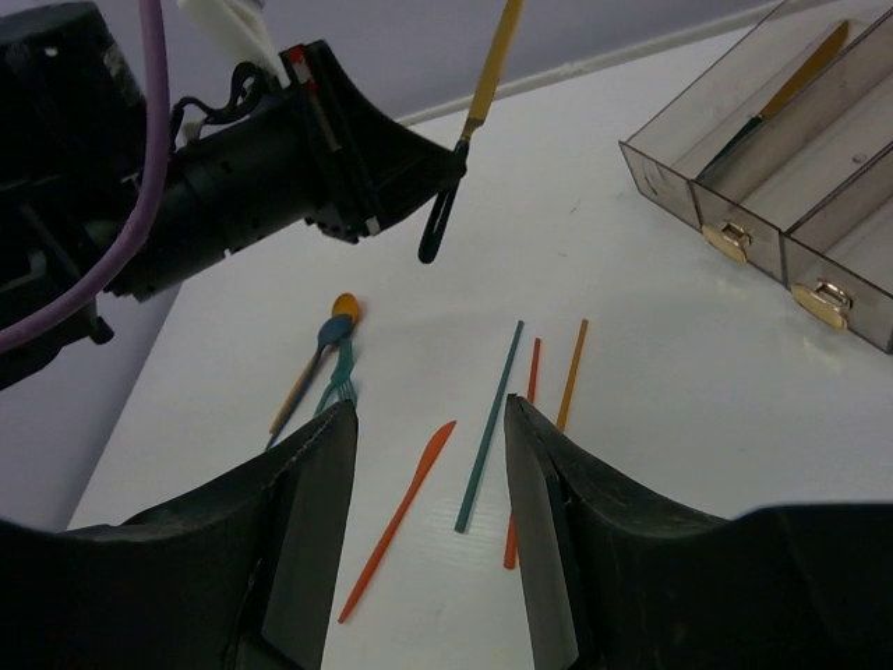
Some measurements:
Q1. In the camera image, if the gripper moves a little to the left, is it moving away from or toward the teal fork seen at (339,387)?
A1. toward

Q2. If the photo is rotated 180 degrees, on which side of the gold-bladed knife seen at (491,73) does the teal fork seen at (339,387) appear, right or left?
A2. right

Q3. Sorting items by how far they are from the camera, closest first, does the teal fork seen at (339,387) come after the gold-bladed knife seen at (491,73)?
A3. yes

